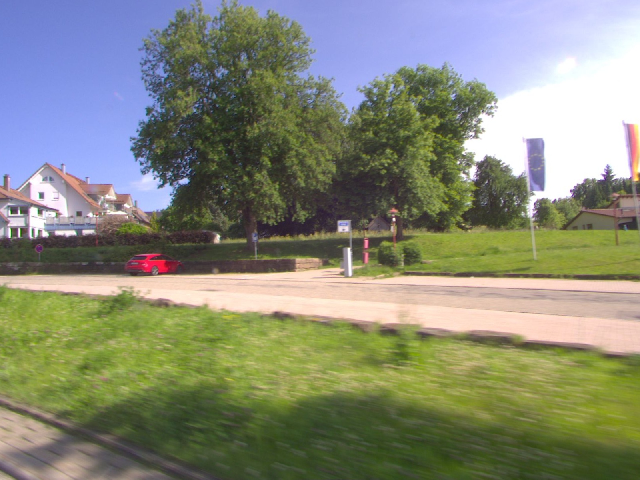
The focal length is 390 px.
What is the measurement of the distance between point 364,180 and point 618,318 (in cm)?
2408

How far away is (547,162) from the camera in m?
22.8

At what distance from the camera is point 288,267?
27.3m

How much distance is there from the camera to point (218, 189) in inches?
1222

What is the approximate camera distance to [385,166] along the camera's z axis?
28.6 meters

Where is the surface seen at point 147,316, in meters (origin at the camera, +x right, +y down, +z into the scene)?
(-2.95, 1.26, 6.84)

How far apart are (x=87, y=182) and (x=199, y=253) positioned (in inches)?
2244

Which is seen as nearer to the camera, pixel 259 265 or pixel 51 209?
pixel 259 265

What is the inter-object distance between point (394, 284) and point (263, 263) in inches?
489

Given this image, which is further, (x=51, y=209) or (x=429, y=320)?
(x=51, y=209)

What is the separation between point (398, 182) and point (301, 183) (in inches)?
355

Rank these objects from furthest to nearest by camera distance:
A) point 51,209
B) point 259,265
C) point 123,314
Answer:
point 51,209
point 259,265
point 123,314

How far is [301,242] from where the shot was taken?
1458 inches

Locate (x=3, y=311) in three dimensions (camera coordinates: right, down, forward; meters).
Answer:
(-6.05, 1.31, 7.76)

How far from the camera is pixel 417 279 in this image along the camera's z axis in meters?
21.3

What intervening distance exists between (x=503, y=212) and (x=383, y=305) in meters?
65.5

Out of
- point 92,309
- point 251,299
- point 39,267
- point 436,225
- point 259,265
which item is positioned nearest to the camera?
point 92,309

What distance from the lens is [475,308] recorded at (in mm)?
10747

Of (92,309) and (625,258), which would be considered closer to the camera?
(92,309)

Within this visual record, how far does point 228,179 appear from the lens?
28.0 metres

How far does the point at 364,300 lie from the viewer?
499 inches

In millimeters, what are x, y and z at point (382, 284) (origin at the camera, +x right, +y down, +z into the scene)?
(2958, 2002, 18434)

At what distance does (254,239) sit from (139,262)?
7.72 meters
